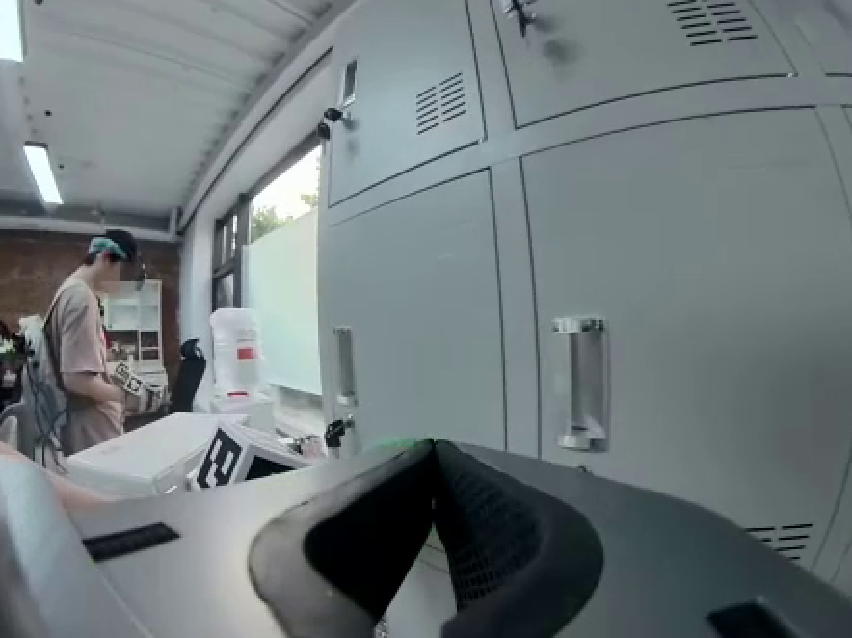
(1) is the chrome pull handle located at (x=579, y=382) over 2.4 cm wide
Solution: Yes
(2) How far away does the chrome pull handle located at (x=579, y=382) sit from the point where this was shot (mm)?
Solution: ~219 mm
